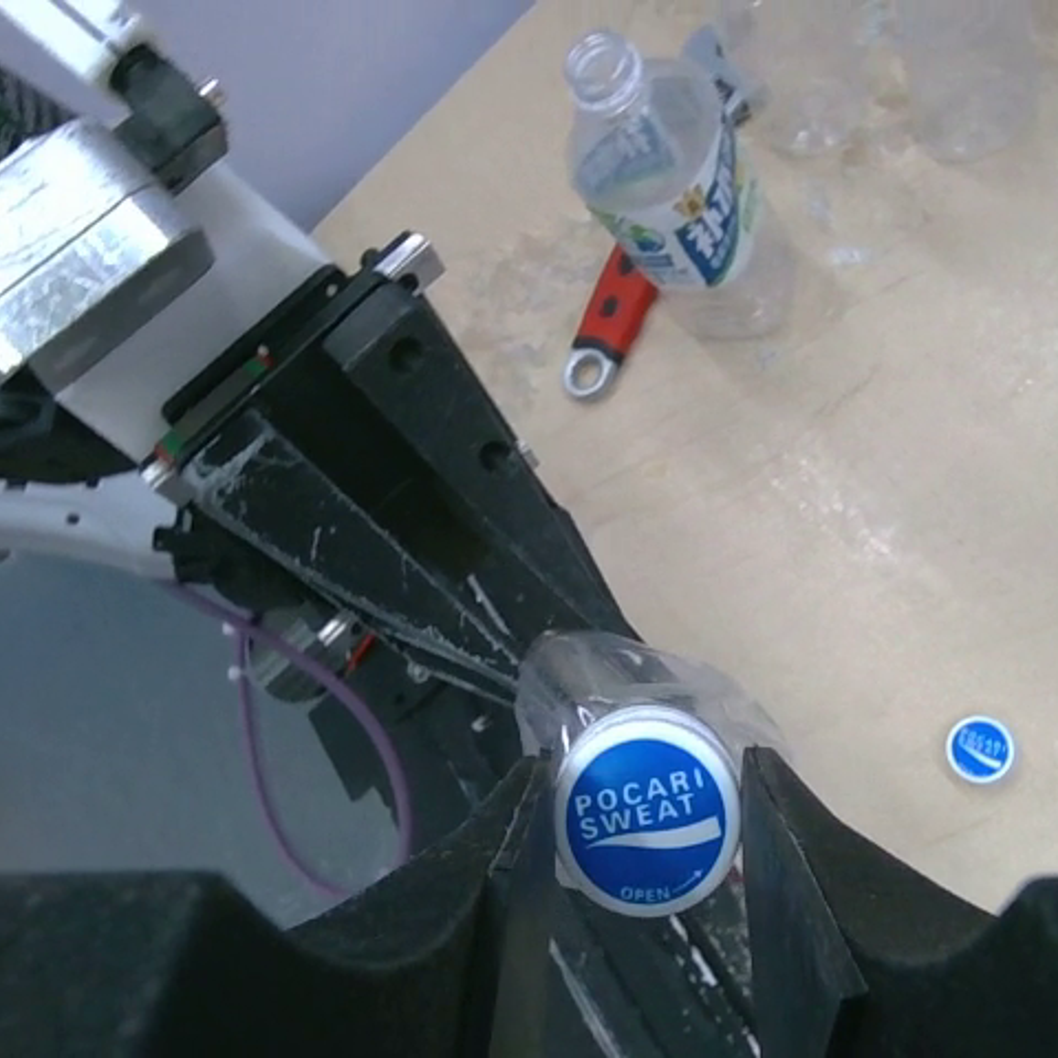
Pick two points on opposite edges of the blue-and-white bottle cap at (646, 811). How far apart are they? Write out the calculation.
True span ~ 3.2 cm
Edges: (646, 706), (646, 915)
Apparent span = 915 - 706 = 209 px
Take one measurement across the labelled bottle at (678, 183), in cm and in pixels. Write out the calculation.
True span ~ 7.1 cm
Edges: (600, 221), (741, 154)
Apparent span = sqrt((741 - 600)**2 + (221 - 154)**2) = 156 px
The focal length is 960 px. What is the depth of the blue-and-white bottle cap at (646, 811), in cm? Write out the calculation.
Distance = focal length * true span / apparent span = 960 * 3.2 / 209 = 14.7 cm
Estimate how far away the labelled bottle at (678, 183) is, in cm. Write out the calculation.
Distance = focal length * true span / apparent span = 960 * 7.1 / 156 = 43.7 cm
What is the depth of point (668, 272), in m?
0.462
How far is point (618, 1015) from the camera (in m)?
0.469
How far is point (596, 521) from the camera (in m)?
0.548
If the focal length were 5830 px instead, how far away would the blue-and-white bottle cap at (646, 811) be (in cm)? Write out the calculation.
Distance = focal length * true span / apparent span = 5830 * 3.2 / 209 = 89.3 cm
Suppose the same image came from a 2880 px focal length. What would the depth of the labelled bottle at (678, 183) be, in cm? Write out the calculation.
Distance = focal length * true span / apparent span = 2880 * 7.1 / 156 = 131.1 cm
